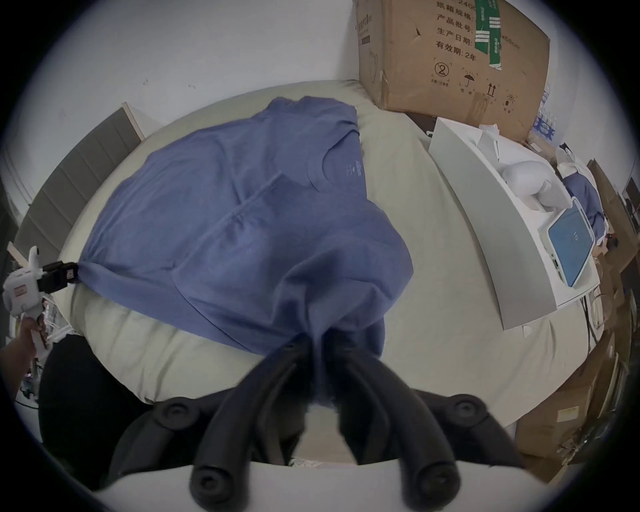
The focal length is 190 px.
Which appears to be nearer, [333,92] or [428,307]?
[428,307]

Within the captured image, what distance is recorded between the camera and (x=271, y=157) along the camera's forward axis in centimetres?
23.4

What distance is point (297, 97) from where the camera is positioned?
457 millimetres

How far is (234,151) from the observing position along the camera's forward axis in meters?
0.257

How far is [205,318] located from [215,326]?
13 mm

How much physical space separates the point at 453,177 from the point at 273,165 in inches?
9.21

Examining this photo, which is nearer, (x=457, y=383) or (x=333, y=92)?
(x=457, y=383)

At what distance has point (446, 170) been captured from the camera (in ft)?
0.660

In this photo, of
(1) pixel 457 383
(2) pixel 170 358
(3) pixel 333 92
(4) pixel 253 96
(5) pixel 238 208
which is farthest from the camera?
(4) pixel 253 96

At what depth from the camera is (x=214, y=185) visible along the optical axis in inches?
8.71

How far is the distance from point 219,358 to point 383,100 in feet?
1.871

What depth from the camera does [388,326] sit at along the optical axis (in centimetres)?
12.3

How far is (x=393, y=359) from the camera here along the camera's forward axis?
11.1 cm

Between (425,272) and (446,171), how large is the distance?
165mm

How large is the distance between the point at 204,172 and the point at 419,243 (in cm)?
30.6

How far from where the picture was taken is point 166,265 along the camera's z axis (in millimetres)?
164

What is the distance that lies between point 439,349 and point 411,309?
38 millimetres

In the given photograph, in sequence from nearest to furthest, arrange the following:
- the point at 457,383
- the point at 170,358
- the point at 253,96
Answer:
1. the point at 457,383
2. the point at 170,358
3. the point at 253,96

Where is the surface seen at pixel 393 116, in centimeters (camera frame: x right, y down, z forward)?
(16.6, -31.5, 32.9)

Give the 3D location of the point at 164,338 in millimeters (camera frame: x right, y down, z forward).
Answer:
(-145, 76, 127)

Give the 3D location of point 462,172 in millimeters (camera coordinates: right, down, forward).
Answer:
(170, -100, 170)

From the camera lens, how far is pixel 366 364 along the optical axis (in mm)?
70

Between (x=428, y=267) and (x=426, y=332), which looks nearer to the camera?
(x=426, y=332)
